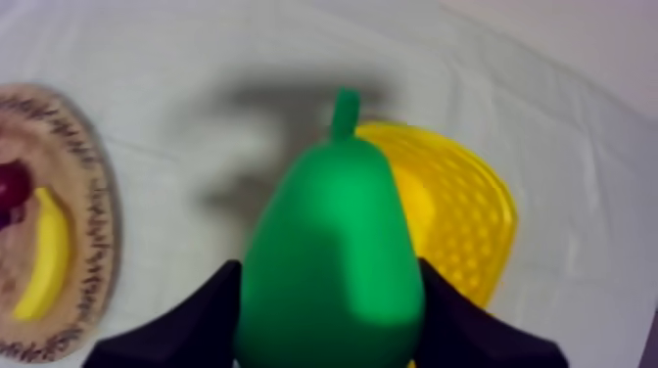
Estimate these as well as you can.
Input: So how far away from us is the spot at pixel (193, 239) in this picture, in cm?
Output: I'd say 33.4 cm.
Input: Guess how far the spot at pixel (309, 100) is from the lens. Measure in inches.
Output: It's roughly 14.0 in from the lens.
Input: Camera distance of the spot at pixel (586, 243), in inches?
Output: Somewhere near 16.6 in.
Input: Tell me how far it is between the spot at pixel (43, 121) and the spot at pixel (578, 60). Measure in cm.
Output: About 62.0 cm.
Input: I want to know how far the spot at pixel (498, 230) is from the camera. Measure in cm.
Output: The camera is 30.2 cm from the spot at pixel (498, 230).
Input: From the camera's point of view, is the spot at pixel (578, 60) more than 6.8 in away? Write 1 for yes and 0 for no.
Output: 1
